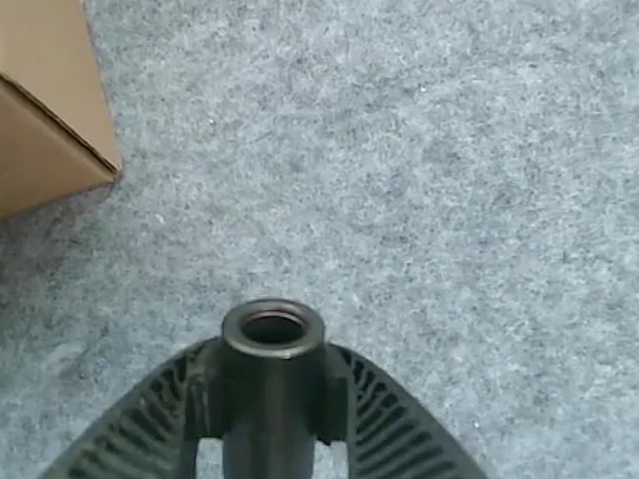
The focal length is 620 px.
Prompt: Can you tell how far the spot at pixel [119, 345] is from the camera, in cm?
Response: About 17.2 centimeters

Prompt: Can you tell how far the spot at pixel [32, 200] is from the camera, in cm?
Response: About 17.9 centimeters

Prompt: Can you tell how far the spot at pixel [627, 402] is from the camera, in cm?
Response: About 14.9 centimeters

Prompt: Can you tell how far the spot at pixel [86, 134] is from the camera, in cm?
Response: About 16.3 centimeters

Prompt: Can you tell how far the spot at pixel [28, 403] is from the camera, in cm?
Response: About 17.3 centimeters

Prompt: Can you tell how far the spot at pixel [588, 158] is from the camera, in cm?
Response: About 16.5 centimeters

